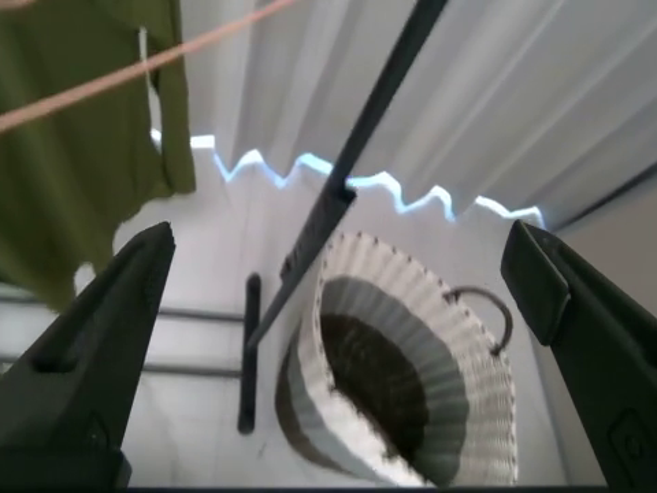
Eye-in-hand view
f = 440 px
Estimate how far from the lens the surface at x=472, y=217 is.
I'd say 1.59 m.
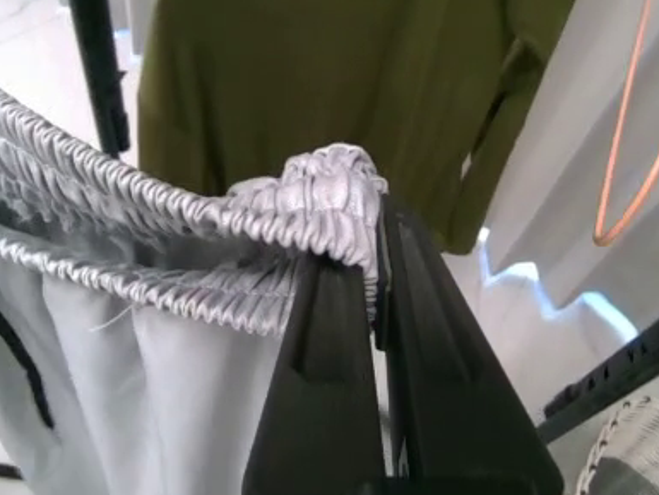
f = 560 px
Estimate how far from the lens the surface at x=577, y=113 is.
I'd say 1.04 m.
